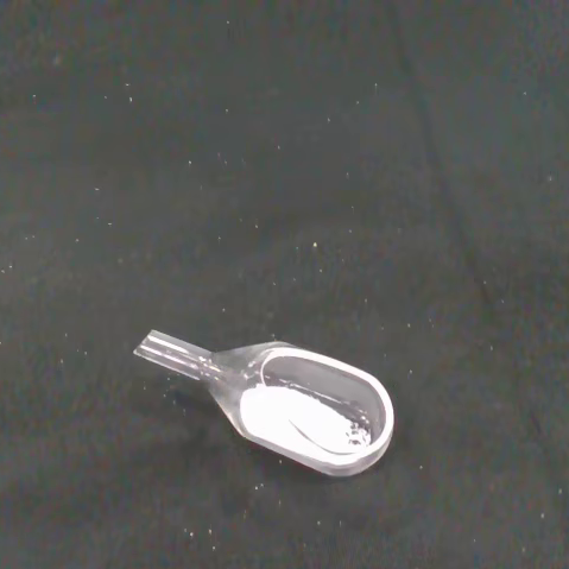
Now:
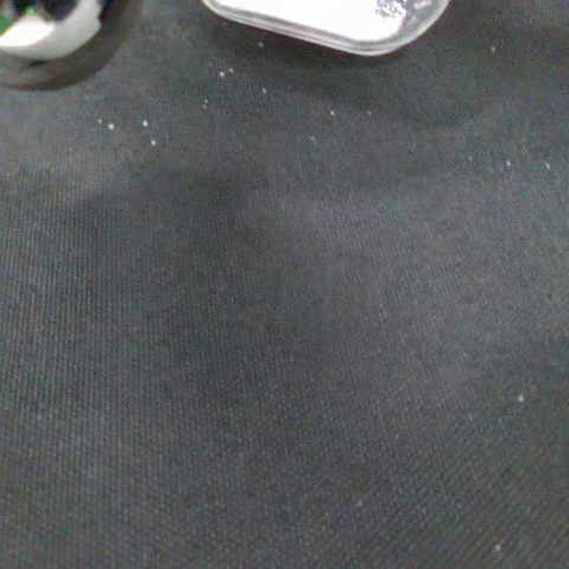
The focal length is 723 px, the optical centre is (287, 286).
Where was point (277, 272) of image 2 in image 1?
out of view
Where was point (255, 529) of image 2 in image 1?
out of view
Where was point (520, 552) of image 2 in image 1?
out of view
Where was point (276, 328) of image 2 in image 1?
out of view
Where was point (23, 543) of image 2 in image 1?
out of view
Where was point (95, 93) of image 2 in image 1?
[182, 505]
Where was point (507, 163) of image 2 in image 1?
[419, 568]
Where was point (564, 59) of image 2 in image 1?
[467, 476]
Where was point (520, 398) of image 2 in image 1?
out of view
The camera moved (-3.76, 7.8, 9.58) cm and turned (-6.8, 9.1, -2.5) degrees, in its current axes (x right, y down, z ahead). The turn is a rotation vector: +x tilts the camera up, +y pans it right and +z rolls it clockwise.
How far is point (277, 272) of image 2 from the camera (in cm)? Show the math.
Same point in image 1: out of view, so can't triangulate
Depth ≈ 11.2 cm
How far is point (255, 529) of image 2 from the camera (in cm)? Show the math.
Same point in image 1: out of view, so can't triangulate
Depth ≈ 8.7 cm
